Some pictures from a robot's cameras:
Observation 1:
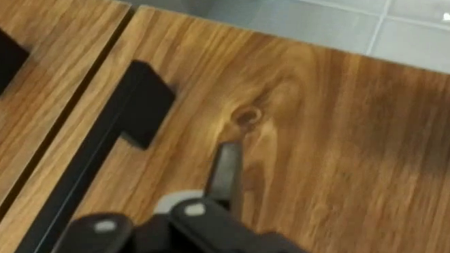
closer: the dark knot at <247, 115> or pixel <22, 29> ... The dark knot at <247, 115>
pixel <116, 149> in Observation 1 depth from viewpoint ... 269 mm
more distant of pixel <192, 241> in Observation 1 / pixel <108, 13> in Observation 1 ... Pixel <108, 13> in Observation 1
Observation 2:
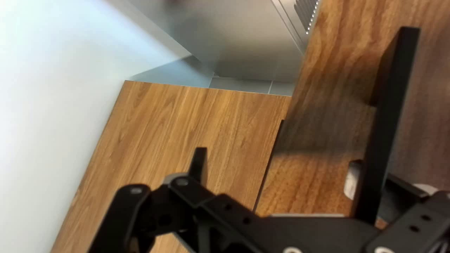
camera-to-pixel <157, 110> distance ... 624 mm
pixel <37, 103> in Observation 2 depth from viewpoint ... 624 mm
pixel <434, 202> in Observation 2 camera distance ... 105 mm
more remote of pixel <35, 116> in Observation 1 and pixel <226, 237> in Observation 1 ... Pixel <35, 116> in Observation 1
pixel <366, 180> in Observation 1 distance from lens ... 222 mm
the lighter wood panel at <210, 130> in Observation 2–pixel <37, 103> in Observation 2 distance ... 449 mm
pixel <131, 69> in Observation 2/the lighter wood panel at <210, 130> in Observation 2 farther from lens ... Pixel <131, 69> in Observation 2
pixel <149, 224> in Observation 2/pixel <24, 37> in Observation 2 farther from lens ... Pixel <24, 37> in Observation 2
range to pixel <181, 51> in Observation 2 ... 900 mm
